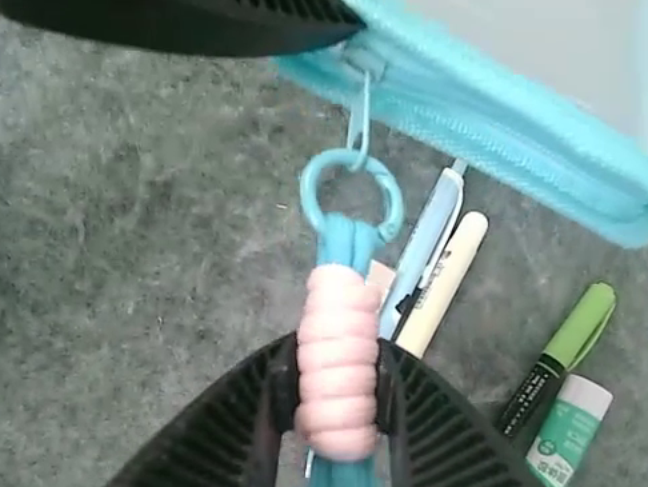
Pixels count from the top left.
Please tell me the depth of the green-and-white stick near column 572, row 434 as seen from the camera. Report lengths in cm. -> 23.7 centimeters
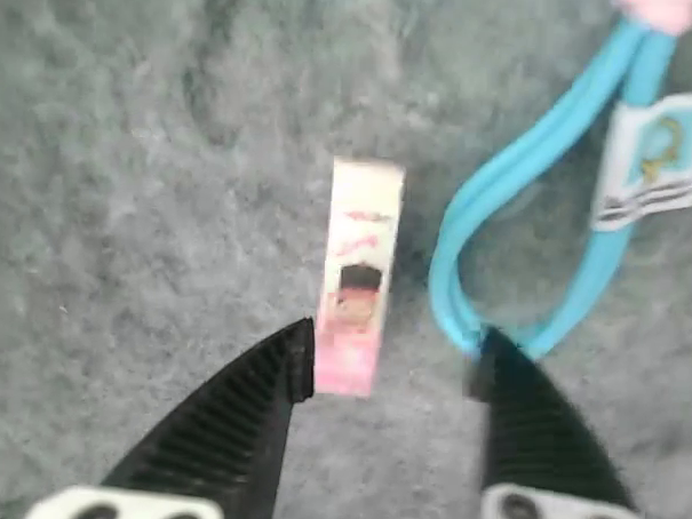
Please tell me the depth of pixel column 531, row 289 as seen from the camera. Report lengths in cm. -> 14.9 centimeters
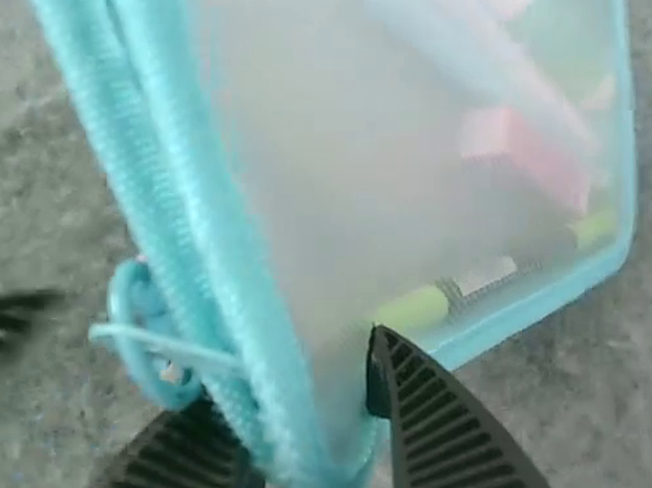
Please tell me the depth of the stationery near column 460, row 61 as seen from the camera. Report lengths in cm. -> 19.7 centimeters
